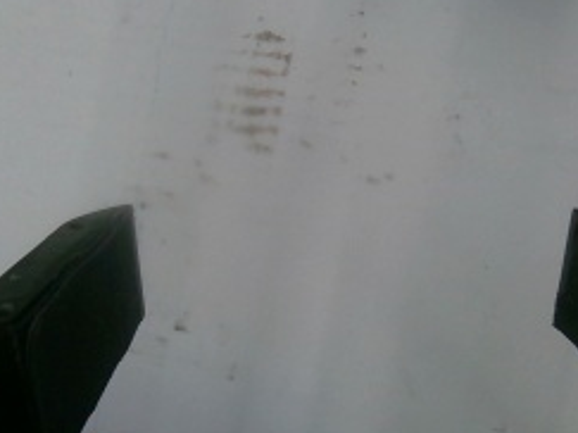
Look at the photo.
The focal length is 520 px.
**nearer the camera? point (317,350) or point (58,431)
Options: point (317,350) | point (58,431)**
point (58,431)

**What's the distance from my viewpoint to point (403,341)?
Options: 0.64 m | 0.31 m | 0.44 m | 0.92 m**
0.31 m

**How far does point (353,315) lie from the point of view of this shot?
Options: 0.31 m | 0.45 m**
0.31 m

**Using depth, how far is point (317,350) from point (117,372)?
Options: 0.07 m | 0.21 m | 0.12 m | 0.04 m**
0.12 m

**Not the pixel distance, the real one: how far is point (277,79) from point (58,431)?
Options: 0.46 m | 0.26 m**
0.26 m

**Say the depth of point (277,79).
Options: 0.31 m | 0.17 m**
0.31 m

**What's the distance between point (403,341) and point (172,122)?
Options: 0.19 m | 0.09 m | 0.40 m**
0.19 m

